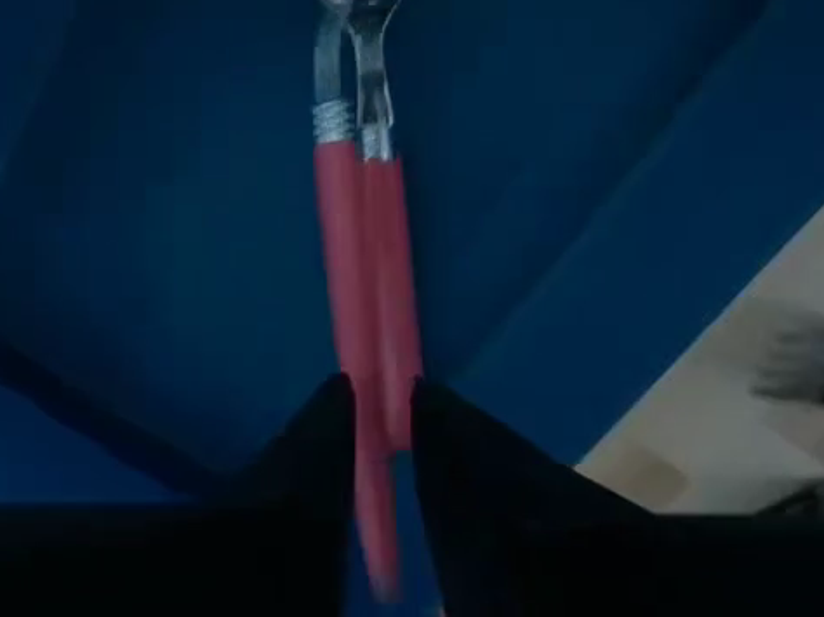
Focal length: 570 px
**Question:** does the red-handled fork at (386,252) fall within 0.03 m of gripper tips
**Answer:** no

